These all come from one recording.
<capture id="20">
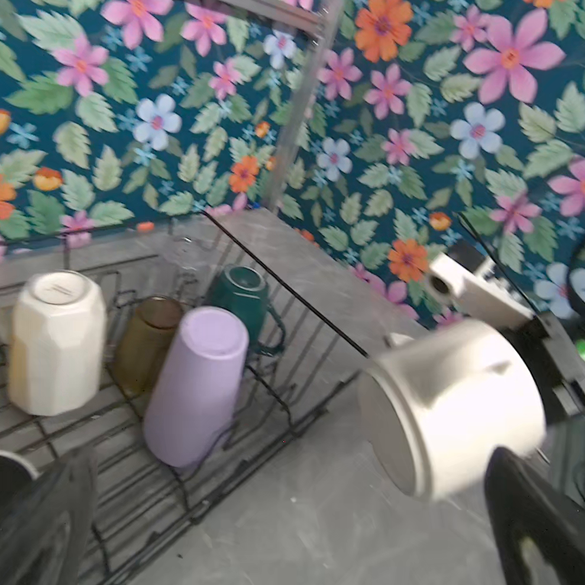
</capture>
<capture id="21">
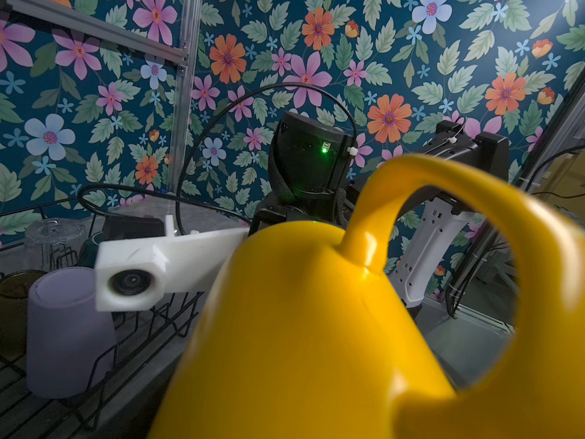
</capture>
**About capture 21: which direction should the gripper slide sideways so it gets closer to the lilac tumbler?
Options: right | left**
left

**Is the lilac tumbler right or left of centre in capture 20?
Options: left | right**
left

